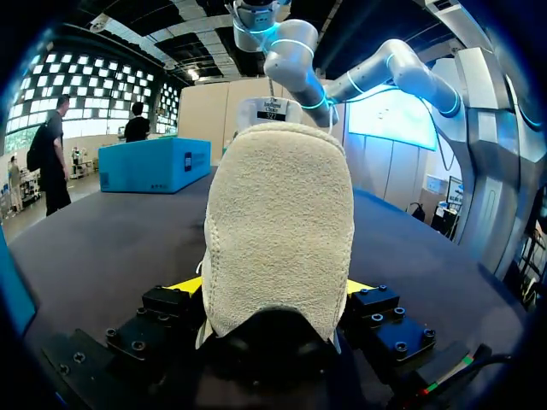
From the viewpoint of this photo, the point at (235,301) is 7.0 centimeters away.
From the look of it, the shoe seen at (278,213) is 7.2 centimeters from the camera.
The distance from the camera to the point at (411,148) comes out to 192.9 centimeters.
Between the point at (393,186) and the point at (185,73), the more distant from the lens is the point at (185,73).
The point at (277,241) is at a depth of 7.2 centimeters.
